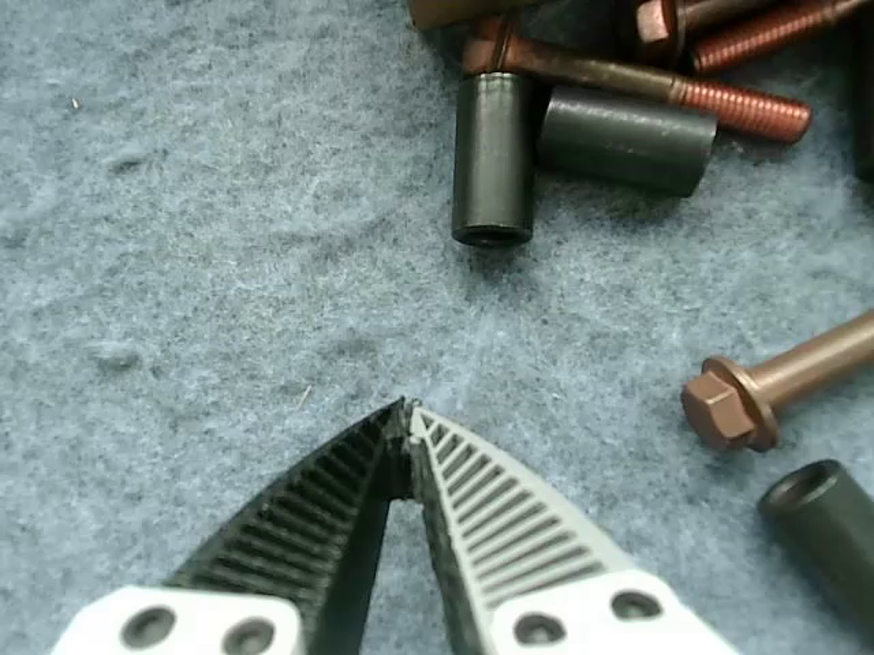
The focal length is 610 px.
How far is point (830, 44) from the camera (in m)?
0.137
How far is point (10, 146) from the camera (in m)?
0.166
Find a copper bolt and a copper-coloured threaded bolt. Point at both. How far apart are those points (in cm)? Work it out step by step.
Copper bolt: at (729, 403), depth ≈ 11.8 cm
Copper-coloured threaded bolt: at (781, 119), depth ≈ 13.0 cm
Offset in the image plane ≈ 6.0 cm
Depth offset = 13.0 − 11.8 = 1.2 cm
Distance = √(offset in the image plane² + depth offset²) = √(6.0² + 1.2²) = 6.1 cm
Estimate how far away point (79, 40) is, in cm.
16.7
